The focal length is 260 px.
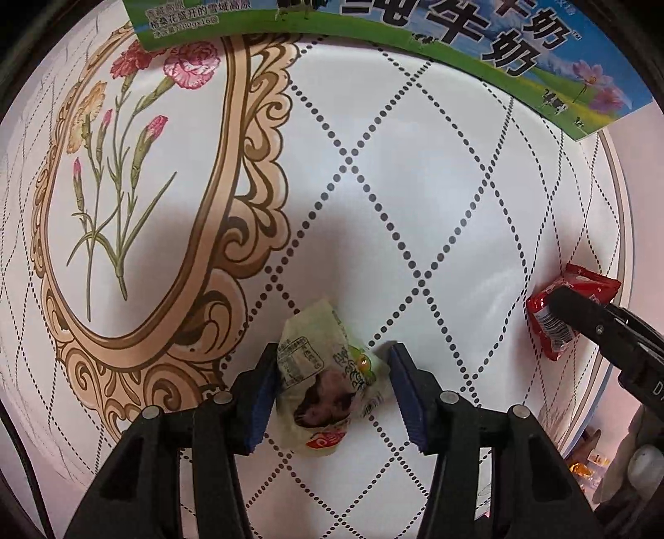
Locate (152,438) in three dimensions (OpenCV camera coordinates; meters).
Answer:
(-0.052, 0.045, 0.050)

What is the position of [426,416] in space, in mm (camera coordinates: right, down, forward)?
(27, 40, 66)

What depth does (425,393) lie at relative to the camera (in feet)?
0.25

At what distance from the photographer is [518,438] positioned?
4.9 centimetres

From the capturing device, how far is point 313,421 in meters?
0.10

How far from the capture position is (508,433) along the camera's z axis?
0.177 feet

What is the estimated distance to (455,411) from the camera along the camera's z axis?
63 millimetres

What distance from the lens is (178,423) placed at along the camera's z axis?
0.06m

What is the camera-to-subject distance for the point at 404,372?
9.1 cm

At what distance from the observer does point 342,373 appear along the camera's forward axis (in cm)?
9.5

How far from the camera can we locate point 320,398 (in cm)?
9.4

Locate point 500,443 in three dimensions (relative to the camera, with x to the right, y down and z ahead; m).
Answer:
(0.052, 0.050, 0.056)
